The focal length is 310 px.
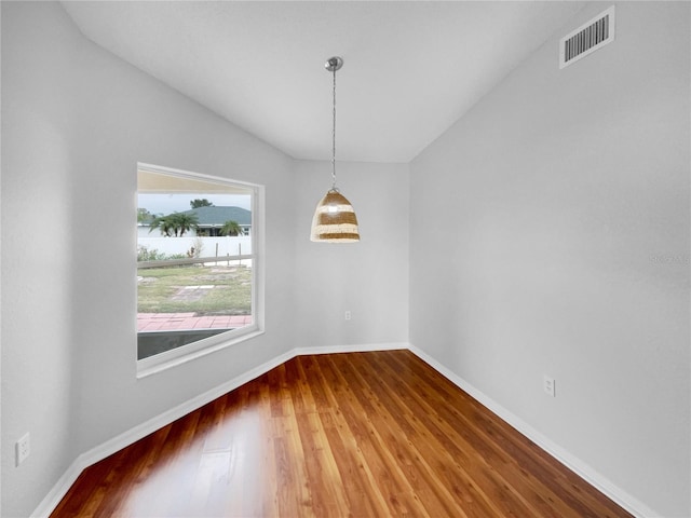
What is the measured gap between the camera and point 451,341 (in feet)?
11.1

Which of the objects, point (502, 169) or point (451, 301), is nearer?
point (502, 169)

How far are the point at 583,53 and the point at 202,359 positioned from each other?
11.9 ft

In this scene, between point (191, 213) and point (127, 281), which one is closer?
point (127, 281)

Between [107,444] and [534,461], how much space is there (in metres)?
2.89

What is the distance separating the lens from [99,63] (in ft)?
6.63

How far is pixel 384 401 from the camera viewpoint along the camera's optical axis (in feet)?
9.54

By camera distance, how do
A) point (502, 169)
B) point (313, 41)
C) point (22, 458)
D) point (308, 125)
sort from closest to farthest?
point (22, 458) → point (313, 41) → point (502, 169) → point (308, 125)

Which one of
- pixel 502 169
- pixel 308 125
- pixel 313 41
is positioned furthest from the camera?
pixel 308 125

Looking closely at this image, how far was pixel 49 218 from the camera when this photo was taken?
5.52 feet

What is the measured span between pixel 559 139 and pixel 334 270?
9.13ft

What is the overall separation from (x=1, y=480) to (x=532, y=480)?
2748mm

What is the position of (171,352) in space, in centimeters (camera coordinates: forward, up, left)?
(266, -80, 149)

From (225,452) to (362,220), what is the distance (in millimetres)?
2965

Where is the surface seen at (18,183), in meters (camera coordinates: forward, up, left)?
(1.48, 0.36, 1.56)

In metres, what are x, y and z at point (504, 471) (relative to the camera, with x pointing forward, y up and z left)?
(2.01, -1.37, -1.03)

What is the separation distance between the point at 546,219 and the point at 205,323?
310 cm

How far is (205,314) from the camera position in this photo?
3068mm

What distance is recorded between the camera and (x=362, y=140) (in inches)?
143

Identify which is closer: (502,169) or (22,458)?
(22,458)

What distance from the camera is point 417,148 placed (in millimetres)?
3936

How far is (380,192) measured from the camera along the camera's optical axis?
426 cm

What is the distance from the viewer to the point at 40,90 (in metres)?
1.62
